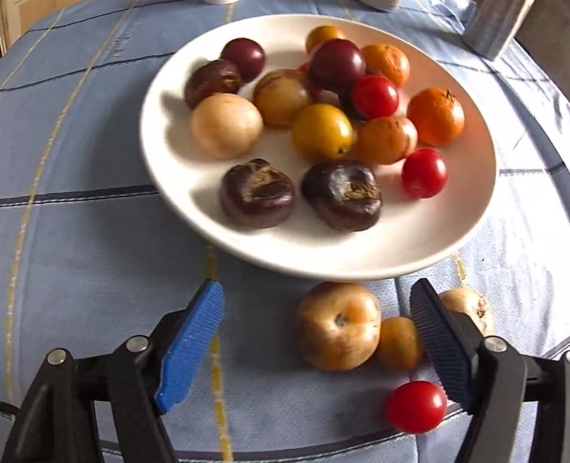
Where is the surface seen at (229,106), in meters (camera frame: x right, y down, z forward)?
(-0.035, -0.075, 0.170)

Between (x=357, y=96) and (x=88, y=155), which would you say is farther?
(x=88, y=155)

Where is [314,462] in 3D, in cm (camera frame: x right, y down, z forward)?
(1.2, 12.3, 12.6)

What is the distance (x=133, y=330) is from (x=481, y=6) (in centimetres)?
51.7

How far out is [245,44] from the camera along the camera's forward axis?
196 mm

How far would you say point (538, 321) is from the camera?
0.160 m

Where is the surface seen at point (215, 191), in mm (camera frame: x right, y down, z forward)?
(-41, -23, 176)

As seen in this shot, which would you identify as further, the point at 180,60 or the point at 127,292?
the point at 180,60

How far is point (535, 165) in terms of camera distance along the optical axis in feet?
0.741

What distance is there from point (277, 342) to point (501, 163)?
0.243m

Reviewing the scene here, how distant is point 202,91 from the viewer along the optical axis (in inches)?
7.03

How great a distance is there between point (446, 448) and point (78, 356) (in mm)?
222

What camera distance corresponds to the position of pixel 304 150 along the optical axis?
0.575ft

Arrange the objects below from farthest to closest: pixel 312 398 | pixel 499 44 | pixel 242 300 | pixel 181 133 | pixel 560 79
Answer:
pixel 560 79
pixel 499 44
pixel 181 133
pixel 242 300
pixel 312 398

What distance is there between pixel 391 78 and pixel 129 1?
42.1 cm

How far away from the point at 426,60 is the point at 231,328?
27.1 cm

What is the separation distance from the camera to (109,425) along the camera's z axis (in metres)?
0.125

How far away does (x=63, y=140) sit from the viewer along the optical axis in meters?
0.202

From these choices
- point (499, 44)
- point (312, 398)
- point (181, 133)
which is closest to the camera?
point (312, 398)

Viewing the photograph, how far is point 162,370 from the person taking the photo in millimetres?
71

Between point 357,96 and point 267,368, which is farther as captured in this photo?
point 357,96

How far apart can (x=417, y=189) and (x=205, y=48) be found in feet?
0.652

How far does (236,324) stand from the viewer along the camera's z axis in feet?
0.515
